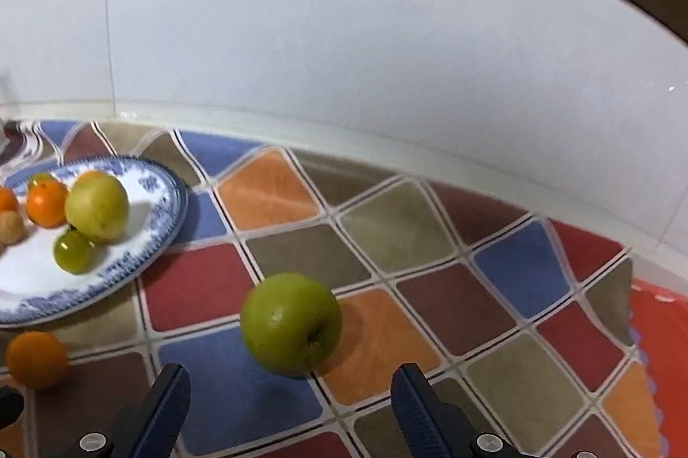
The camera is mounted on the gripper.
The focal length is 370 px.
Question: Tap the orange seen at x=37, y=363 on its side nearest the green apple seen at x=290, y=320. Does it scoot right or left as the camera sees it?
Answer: left

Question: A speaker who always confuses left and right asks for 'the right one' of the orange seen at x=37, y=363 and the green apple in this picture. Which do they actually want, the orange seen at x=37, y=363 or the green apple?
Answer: the orange

